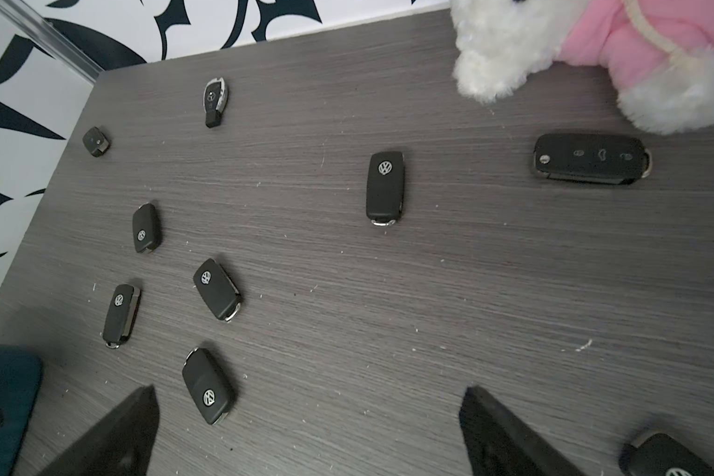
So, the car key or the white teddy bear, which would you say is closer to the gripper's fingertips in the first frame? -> the car key
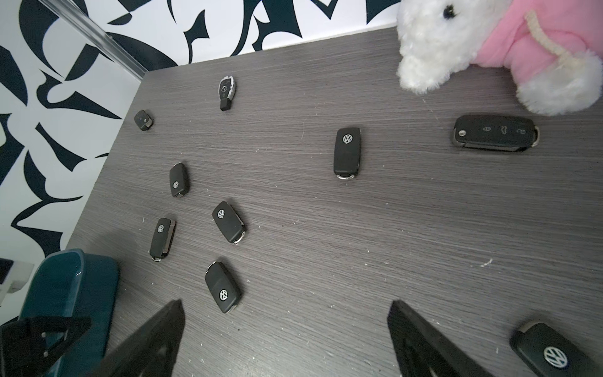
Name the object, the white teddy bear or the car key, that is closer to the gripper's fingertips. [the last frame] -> the car key
